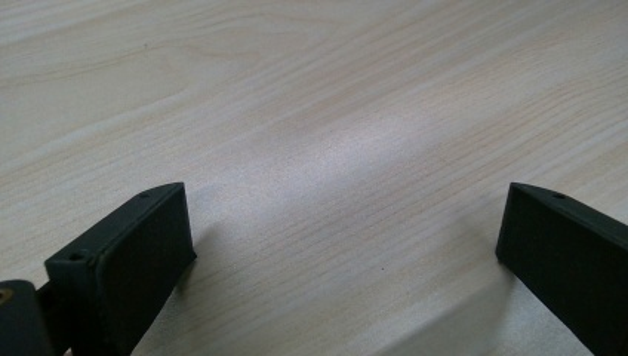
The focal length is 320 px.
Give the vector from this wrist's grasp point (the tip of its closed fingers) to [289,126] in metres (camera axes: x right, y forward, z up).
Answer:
(-0.019, 0.007, 0.027)

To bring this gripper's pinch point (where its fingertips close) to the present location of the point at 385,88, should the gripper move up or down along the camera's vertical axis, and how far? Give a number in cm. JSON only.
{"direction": "up", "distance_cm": 4.3}

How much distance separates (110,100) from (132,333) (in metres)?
0.098

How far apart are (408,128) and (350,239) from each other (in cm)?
4.8

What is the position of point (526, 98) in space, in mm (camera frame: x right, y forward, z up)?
(84, 126, 31)

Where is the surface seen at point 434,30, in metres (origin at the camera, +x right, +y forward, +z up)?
(0.053, 0.142, 0.065)

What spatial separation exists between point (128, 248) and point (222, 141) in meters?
0.062

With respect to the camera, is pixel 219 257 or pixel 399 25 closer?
pixel 219 257

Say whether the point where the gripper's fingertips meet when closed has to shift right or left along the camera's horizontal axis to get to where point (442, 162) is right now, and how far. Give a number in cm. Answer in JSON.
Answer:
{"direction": "right", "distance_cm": 3.6}

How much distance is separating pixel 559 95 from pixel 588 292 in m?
0.094

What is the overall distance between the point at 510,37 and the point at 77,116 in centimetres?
18.2

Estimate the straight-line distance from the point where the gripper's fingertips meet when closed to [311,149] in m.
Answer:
0.021

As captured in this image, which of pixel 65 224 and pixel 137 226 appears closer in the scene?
pixel 137 226

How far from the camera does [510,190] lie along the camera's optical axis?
0.271 feet

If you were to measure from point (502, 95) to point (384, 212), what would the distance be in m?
0.071

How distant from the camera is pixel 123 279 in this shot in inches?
2.40

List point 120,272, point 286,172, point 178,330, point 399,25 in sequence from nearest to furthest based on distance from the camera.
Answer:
1. point 120,272
2. point 178,330
3. point 286,172
4. point 399,25

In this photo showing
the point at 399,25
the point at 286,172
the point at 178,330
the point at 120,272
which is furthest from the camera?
the point at 399,25

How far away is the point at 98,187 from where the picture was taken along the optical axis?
0.362 ft

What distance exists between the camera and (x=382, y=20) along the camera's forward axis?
0.474ft

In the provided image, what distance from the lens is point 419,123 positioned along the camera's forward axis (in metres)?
0.121

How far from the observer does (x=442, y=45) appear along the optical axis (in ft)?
0.453

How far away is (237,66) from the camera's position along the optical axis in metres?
0.133

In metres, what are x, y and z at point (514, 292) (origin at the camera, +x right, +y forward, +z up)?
(0.060, 0.095, -0.034)

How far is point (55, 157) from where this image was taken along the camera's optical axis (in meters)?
0.115

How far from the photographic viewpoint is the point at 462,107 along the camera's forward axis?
12.4cm

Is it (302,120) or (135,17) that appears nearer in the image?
(302,120)
